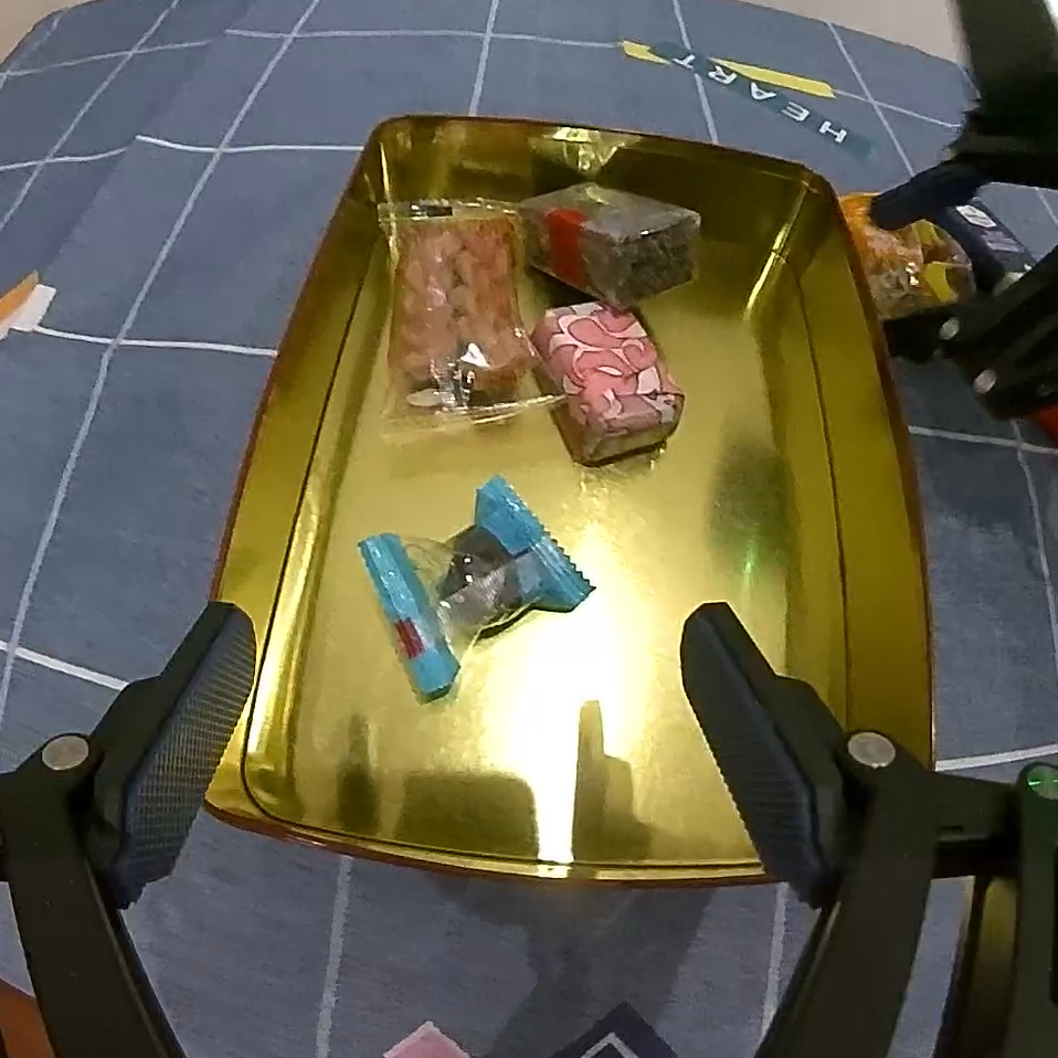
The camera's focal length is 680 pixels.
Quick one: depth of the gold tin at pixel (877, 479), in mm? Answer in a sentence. Measured from the camera, the gold tin at pixel (877, 479) is 179mm away.
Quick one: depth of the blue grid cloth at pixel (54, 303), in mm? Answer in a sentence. Measured from the camera, the blue grid cloth at pixel (54, 303) is 253mm away.
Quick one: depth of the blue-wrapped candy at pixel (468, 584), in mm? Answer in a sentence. Measured from the camera, the blue-wrapped candy at pixel (468, 584) is 173mm away.
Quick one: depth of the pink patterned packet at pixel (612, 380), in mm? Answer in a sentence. Measured from the camera, the pink patterned packet at pixel (612, 380) is 204mm away.
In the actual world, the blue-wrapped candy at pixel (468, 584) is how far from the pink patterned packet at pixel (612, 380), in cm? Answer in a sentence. The pink patterned packet at pixel (612, 380) lies at a distance from the blue-wrapped candy at pixel (468, 584) of about 7.7cm.
